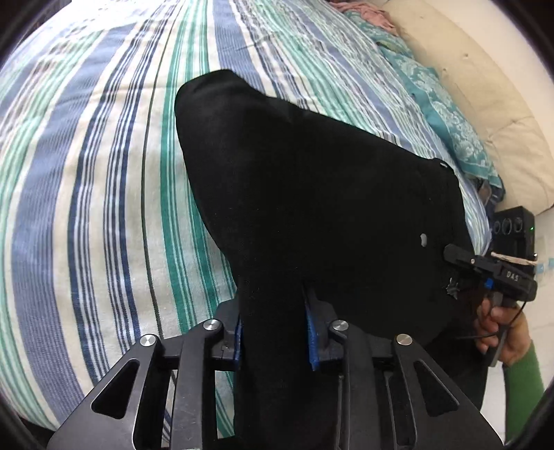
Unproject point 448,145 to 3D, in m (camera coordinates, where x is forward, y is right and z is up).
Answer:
(0.497, 0.583, 0.282)

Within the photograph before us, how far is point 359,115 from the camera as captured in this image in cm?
31.1

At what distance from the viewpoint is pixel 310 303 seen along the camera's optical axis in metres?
0.10

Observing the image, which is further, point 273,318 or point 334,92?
point 334,92

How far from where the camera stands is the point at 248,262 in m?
0.10

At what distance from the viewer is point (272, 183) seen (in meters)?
0.12

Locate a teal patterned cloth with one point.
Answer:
(446,117)

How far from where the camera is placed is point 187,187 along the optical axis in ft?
0.49

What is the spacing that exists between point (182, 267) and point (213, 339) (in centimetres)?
7.3

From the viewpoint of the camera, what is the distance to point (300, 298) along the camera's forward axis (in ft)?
0.34

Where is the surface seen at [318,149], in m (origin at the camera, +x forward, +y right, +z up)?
(0.156, 0.034, 0.062)

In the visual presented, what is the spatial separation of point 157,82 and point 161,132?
84 millimetres

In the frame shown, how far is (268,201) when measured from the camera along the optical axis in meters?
0.11

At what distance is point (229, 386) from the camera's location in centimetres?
11.4

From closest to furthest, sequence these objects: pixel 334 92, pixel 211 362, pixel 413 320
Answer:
pixel 211 362 → pixel 413 320 → pixel 334 92

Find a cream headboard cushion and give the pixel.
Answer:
(485, 86)

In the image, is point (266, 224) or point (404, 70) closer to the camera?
point (266, 224)

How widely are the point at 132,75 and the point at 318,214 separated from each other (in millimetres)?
257

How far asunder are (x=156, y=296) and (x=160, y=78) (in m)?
0.23
